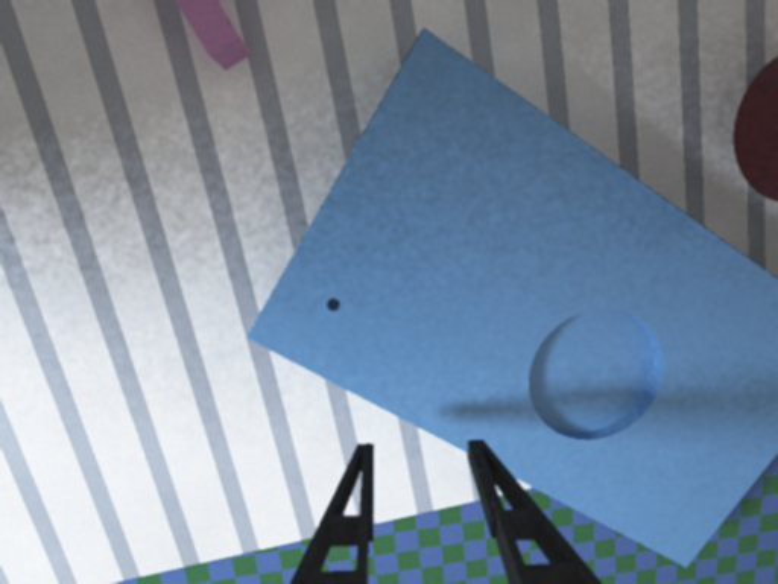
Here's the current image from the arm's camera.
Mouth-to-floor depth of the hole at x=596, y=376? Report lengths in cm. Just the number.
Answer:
0.6
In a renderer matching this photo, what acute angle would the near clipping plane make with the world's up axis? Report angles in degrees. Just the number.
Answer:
76
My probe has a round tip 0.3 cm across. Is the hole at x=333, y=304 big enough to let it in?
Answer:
Yes.
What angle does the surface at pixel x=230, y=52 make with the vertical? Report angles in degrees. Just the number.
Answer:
1
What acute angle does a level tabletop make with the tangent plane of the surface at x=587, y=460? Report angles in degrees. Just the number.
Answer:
0
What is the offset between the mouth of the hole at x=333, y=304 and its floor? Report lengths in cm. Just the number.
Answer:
0.5
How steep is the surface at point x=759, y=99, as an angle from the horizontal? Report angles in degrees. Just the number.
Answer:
84
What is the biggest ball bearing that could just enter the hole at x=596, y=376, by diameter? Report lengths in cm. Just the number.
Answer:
4.7
